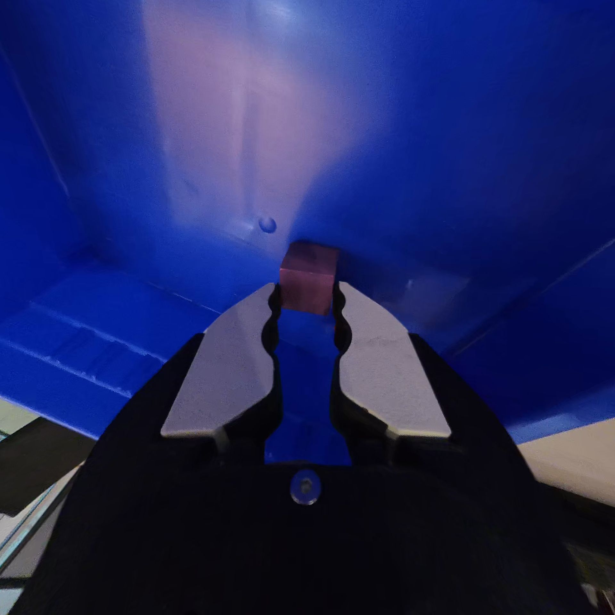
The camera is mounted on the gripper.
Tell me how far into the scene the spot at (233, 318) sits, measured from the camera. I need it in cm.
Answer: 10.0 centimetres
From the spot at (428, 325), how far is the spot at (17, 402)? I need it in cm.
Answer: 23.2 centimetres
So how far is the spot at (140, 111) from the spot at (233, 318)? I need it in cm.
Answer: 10.2 centimetres
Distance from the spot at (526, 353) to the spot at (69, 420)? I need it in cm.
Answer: 23.1 centimetres
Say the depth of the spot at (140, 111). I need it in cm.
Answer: 11.4 centimetres
